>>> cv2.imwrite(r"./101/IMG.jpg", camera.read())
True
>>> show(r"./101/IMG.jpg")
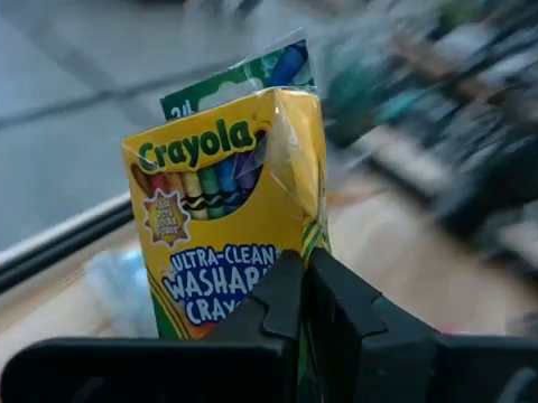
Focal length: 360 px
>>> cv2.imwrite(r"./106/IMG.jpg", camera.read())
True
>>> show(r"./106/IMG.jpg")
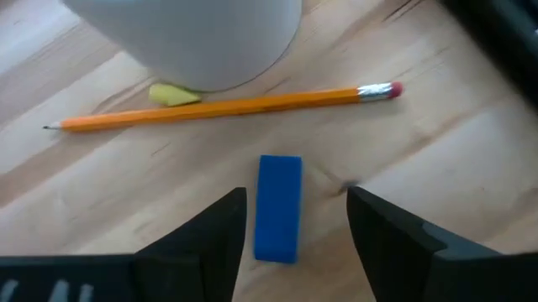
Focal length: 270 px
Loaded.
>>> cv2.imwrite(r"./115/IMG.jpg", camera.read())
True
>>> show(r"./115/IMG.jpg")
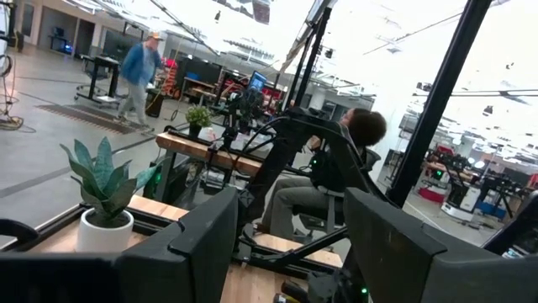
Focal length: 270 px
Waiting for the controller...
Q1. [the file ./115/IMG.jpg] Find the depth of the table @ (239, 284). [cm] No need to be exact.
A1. roughly 63 centimetres

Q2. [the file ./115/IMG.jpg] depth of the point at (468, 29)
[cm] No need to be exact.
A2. roughly 60 centimetres

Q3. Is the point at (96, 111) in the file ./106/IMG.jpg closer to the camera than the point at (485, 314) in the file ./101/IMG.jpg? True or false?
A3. true

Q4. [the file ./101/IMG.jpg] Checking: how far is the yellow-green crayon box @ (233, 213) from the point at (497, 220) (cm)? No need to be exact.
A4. roughly 67 centimetres

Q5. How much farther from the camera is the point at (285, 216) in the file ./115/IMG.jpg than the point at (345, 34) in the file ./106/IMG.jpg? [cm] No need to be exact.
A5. 171 centimetres

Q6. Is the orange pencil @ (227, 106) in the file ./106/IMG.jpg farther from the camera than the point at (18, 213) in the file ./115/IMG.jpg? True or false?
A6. false

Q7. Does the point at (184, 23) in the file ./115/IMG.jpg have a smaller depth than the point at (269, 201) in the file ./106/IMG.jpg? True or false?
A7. false

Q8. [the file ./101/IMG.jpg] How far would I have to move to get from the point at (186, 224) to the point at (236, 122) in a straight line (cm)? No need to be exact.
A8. roughly 4 centimetres

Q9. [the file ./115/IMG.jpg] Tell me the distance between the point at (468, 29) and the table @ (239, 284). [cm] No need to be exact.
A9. roughly 77 centimetres

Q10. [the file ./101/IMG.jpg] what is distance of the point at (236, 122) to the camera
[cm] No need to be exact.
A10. roughly 11 centimetres

